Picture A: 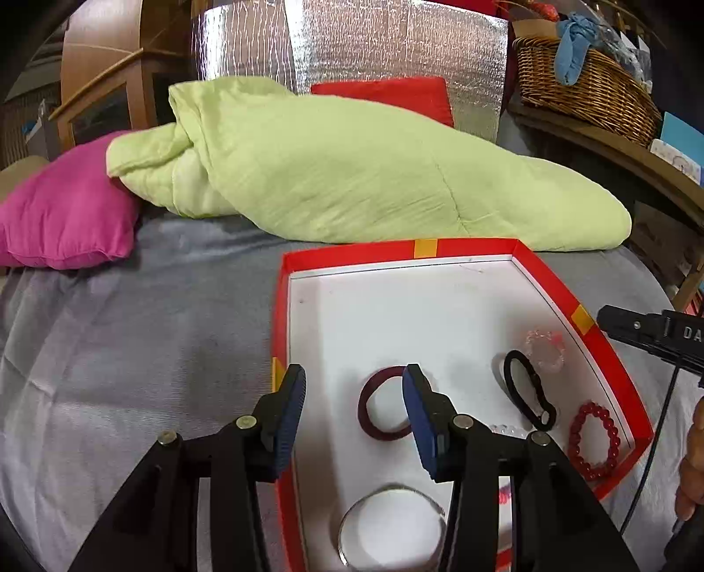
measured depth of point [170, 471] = 0.051m
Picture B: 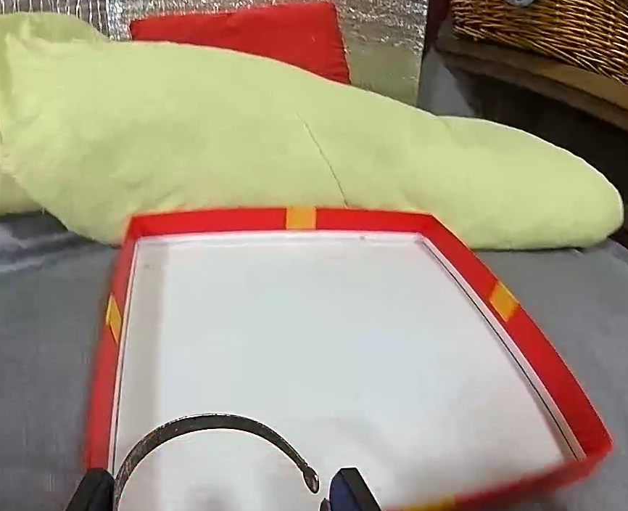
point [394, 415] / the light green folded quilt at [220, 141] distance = 0.239m
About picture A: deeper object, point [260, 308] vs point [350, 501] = point [260, 308]
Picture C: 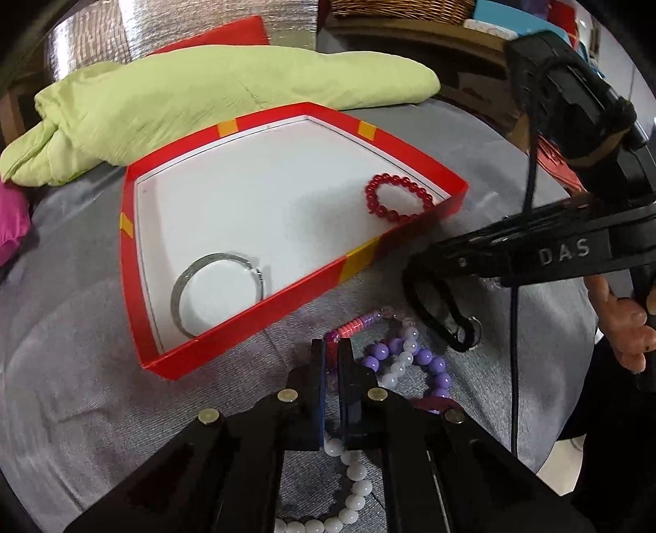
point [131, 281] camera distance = 0.134m
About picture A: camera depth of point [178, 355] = 0.195m
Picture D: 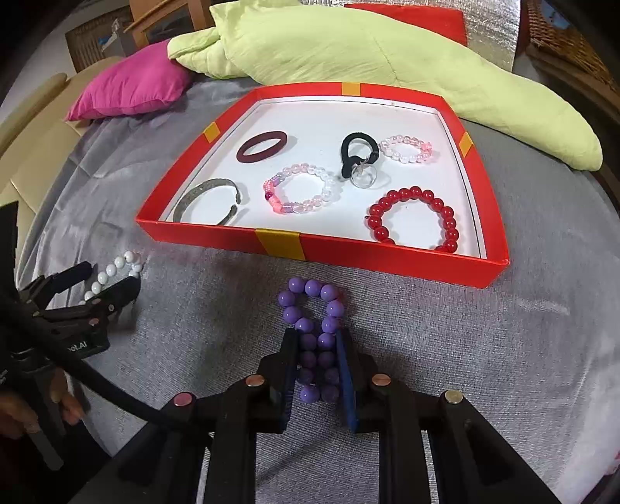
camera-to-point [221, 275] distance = 0.149m
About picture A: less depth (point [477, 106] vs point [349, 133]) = point [349, 133]
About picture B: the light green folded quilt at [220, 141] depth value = 0.340m
